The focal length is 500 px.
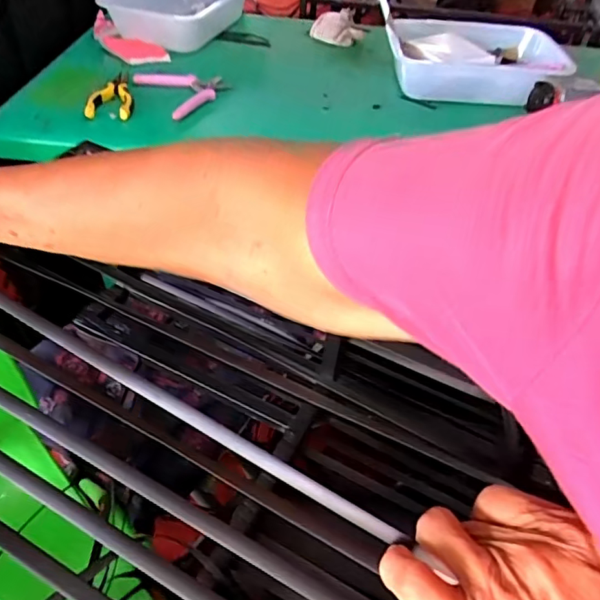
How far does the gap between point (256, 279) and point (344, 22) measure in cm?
82.2

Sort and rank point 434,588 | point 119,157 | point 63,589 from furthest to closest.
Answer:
point 119,157
point 63,589
point 434,588

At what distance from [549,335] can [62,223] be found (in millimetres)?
248

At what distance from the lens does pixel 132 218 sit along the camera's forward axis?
26.2cm

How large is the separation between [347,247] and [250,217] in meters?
0.062

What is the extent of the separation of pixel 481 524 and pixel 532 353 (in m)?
0.102

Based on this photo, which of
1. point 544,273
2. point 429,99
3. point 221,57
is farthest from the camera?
point 221,57

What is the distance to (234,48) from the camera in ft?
3.115

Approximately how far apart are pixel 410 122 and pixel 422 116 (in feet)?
0.065

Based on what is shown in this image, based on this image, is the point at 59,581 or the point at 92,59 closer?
the point at 59,581

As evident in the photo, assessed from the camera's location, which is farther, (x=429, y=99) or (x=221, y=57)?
(x=221, y=57)

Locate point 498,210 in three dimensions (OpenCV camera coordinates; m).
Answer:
(0.062, -0.028, 0.159)

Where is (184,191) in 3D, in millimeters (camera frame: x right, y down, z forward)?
(-57, -53, 249)

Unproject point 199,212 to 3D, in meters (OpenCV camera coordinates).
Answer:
(-0.050, -0.043, 0.251)

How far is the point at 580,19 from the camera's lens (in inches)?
46.46

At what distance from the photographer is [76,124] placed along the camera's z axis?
0.729 metres

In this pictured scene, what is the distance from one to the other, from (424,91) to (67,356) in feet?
2.242

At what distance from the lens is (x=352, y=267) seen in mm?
202

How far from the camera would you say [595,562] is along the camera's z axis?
0.188 meters

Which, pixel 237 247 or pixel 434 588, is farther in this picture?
pixel 237 247

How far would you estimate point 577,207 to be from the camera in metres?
0.143

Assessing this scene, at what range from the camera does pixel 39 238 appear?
0.295m

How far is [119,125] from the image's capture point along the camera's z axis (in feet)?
2.391
